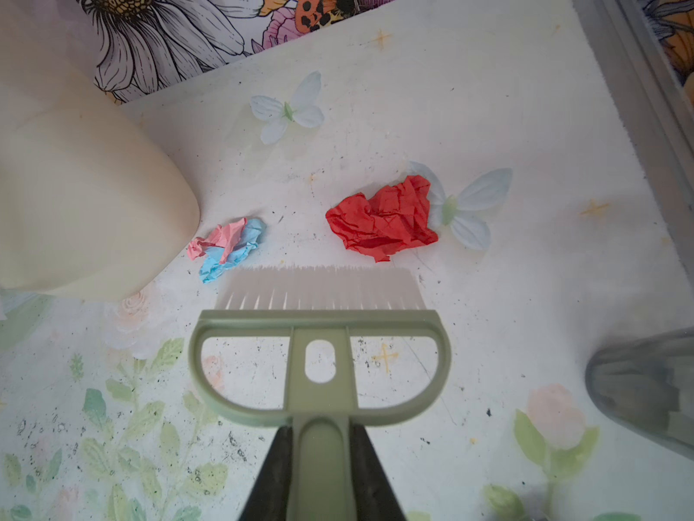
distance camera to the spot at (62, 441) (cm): 32.1
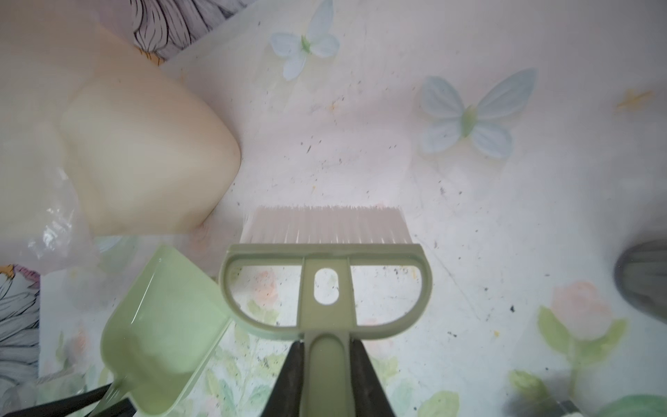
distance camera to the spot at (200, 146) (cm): 28.6
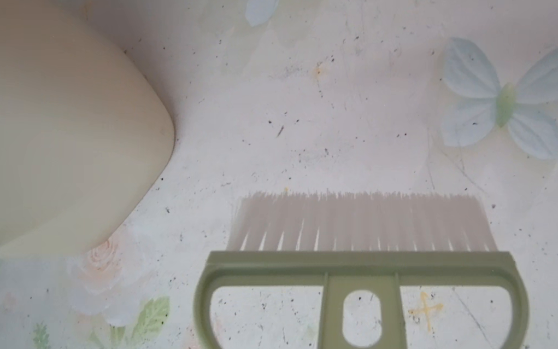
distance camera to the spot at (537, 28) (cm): 24.8
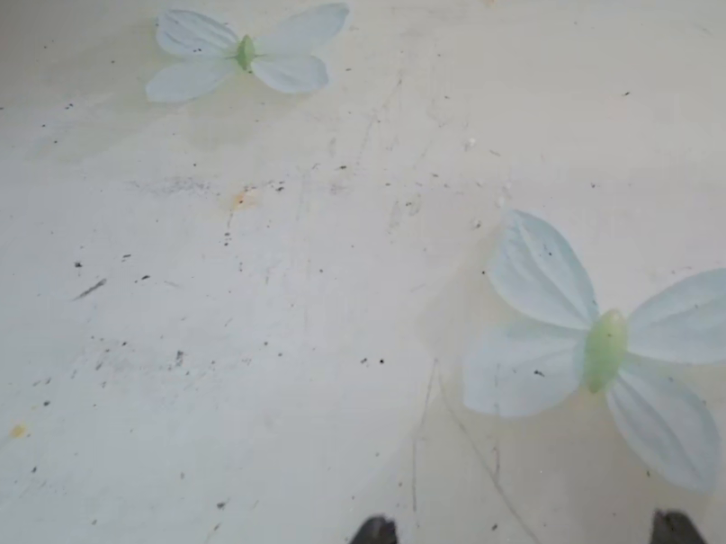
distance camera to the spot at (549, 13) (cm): 32.4
